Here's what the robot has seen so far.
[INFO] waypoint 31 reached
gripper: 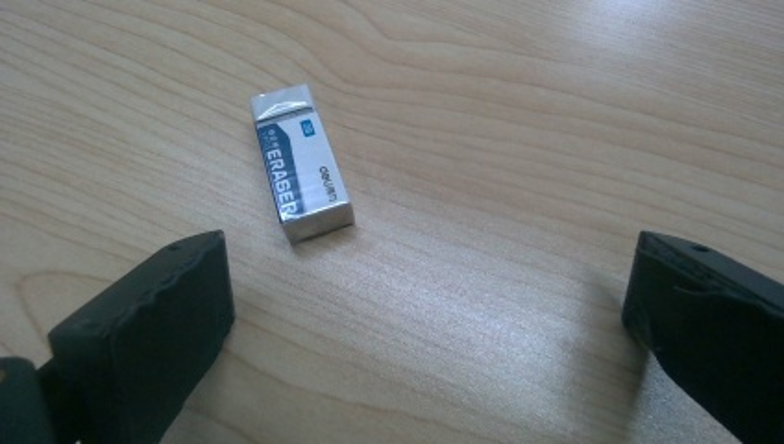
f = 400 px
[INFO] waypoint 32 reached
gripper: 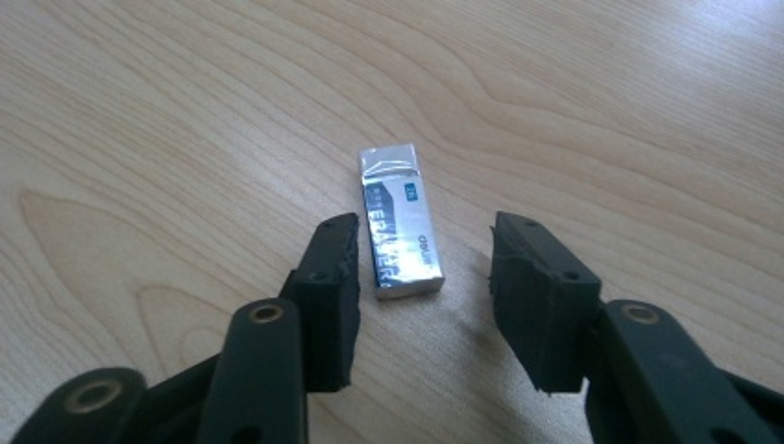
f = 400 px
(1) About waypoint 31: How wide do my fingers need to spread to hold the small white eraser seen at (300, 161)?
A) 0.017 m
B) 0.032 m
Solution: A) 0.017 m
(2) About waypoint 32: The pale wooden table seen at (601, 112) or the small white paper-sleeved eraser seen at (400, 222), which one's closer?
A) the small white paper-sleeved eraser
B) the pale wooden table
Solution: A) the small white paper-sleeved eraser
